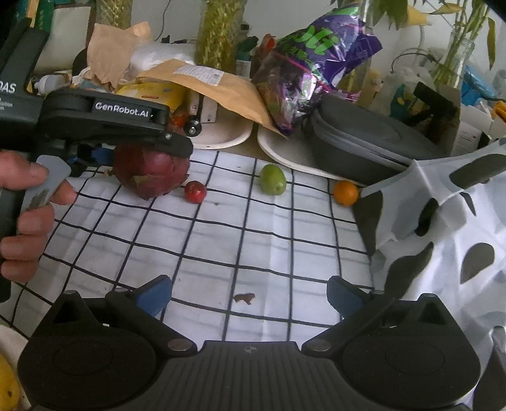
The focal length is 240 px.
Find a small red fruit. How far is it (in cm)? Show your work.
Position in the image: (195, 191)
Edges: (195, 180), (195, 203)
Span in pixels = 203 - 180 = 23 px
Actual span ~ 2.2 cm
Depth = focal length * actual span / span in pixels = 240 * 2.2 / 23 = 23.0 cm
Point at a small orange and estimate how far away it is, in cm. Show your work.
Position in the image: (345, 193)
Edges: (334, 184), (356, 201)
Span in pixels = sqrt((356 - 334)**2 + (201 - 184)**2) = 28 px
Actual span ~ 3.1 cm
Depth = focal length * actual span / span in pixels = 240 * 3.1 / 28 = 26.6 cm
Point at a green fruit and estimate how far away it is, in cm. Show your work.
Position in the image: (273, 179)
Edges: (258, 179), (286, 179)
Span in pixels = 286 - 258 = 28 px
Actual span ~ 2.9 cm
Depth = focal length * actual span / span in pixels = 240 * 2.9 / 28 = 24.9 cm
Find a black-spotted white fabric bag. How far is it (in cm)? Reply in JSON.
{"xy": [443, 221], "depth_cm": 16.1}
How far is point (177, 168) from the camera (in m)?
0.200
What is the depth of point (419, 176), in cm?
19.2
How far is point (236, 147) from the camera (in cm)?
29.1
